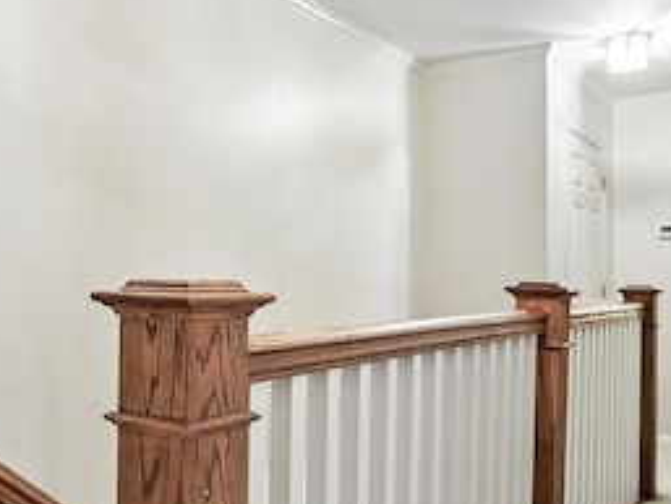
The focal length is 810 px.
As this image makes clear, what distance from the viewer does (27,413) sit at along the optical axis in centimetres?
224

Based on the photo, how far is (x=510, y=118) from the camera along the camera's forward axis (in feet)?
15.5

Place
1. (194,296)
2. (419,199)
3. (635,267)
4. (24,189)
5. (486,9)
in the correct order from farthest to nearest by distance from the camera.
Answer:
(635,267)
(419,199)
(486,9)
(24,189)
(194,296)

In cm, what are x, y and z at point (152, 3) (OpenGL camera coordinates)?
(-66, 88, -286)

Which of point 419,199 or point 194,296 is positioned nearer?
point 194,296

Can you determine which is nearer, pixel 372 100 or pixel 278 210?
pixel 278 210

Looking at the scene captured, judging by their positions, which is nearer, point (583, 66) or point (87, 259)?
point (87, 259)

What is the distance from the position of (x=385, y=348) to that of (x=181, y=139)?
5.53ft

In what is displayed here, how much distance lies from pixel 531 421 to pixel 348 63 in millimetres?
2352

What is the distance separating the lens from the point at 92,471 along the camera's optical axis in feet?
8.14

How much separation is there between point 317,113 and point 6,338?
6.96ft

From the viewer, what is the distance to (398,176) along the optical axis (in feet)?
15.3

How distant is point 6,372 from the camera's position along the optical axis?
2178 millimetres

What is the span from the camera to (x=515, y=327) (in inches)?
87.7

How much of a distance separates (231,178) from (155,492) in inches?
89.7

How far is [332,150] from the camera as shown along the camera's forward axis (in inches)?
159

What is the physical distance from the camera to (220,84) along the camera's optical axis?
321 centimetres

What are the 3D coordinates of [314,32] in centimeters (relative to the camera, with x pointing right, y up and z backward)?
(-12, 103, -391)

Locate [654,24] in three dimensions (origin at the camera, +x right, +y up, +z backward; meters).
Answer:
(1.53, 1.11, -4.38)

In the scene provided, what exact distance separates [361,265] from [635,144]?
2639 millimetres

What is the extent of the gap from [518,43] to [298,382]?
366 cm

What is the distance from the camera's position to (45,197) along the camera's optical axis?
92.3 inches

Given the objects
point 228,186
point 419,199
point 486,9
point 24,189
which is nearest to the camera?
point 24,189
